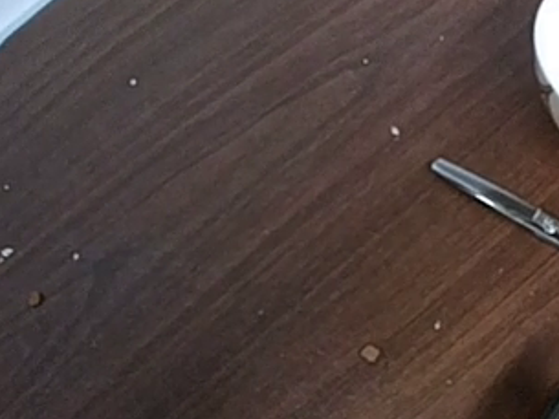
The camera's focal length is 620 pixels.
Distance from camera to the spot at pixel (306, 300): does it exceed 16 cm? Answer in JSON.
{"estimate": true}
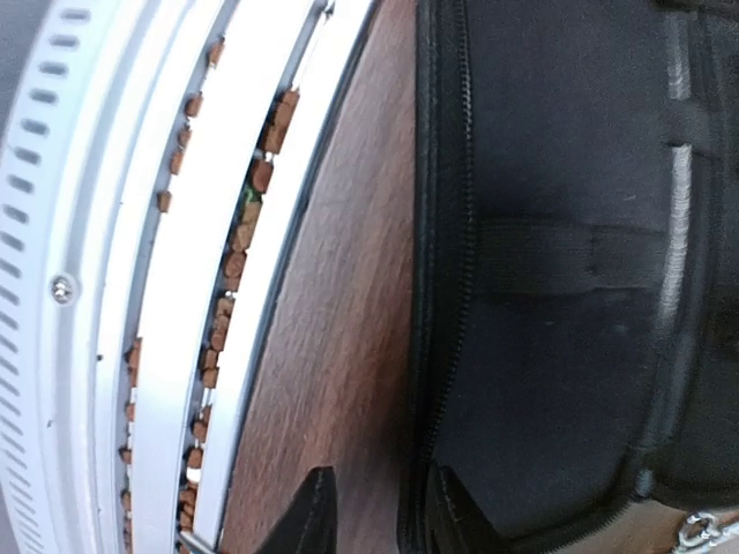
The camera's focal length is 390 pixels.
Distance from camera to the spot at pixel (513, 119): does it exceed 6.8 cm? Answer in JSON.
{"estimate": true}
